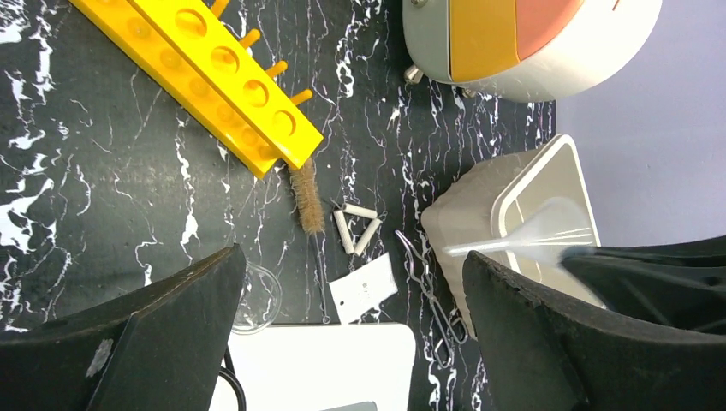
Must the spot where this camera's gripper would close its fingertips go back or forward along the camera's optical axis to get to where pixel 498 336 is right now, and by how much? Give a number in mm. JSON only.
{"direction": "back", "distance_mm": 39}

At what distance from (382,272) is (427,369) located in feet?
0.58

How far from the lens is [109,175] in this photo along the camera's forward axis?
0.31 metres

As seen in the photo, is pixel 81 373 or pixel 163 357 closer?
pixel 81 373

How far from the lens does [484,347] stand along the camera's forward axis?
0.12 meters

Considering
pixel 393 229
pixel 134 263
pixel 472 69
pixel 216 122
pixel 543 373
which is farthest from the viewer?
pixel 393 229

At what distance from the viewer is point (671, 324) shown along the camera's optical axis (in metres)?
0.25

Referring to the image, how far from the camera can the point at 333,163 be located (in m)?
0.44

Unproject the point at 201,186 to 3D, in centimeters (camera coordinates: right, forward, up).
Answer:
(-14.8, 35.3, 2.2)

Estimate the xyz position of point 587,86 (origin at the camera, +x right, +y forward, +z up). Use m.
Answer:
(0.286, 0.453, 0.151)

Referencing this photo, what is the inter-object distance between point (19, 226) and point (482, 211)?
0.42 metres

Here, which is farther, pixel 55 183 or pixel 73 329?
pixel 55 183

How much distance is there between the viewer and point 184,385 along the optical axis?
9.9 centimetres

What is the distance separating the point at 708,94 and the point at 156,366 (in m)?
0.85

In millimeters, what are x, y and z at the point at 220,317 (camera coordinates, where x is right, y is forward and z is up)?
(-46, 124, -36)

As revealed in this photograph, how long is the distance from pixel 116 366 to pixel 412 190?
47.0 centimetres

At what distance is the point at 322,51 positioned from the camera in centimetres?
43.2

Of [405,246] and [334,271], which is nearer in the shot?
[334,271]

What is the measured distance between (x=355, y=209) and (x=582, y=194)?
13.09 inches

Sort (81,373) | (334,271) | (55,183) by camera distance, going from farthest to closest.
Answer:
(334,271)
(55,183)
(81,373)

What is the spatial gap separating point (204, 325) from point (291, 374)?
321 millimetres

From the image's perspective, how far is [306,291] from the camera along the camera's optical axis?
1.383 feet

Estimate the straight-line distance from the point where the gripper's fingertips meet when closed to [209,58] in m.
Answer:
0.20

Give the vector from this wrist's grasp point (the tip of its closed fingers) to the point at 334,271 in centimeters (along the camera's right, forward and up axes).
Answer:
(-2.4, 29.5, -5.6)

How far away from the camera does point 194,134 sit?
0.35m

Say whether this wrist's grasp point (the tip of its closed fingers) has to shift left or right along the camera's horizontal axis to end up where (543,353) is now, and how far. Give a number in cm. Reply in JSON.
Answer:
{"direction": "right", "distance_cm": 4.5}

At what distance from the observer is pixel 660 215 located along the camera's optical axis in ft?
2.17
